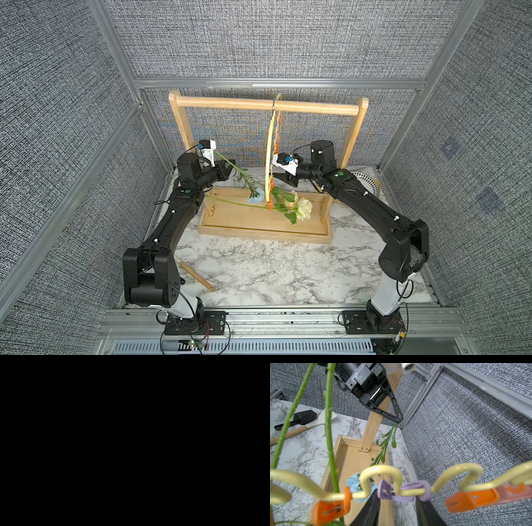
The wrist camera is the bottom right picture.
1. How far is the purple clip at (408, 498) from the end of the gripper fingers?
13 millimetres
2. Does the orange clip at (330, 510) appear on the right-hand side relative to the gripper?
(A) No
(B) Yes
(A)
